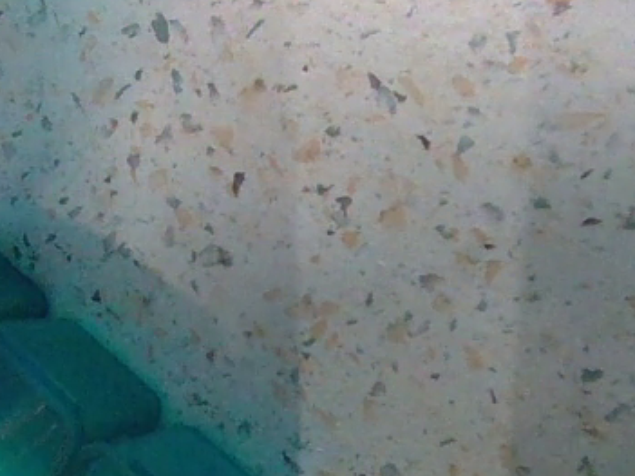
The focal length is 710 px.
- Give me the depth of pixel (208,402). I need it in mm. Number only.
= 110
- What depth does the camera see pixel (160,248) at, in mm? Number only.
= 114
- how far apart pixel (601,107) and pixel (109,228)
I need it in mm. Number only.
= 77
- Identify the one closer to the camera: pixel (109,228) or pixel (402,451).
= pixel (402,451)
